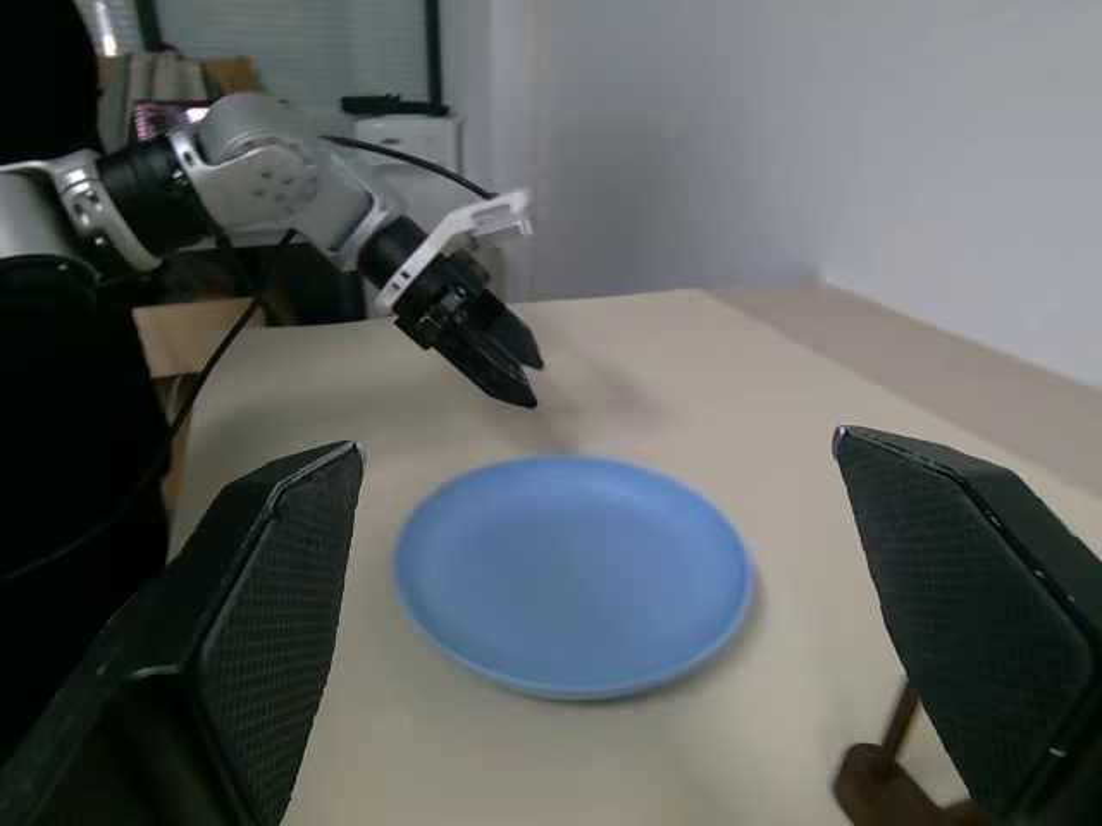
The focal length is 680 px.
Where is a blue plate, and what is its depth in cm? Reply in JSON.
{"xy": [574, 577], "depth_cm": 36.1}
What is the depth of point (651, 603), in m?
0.342
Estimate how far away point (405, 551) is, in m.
0.353
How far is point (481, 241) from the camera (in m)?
0.402
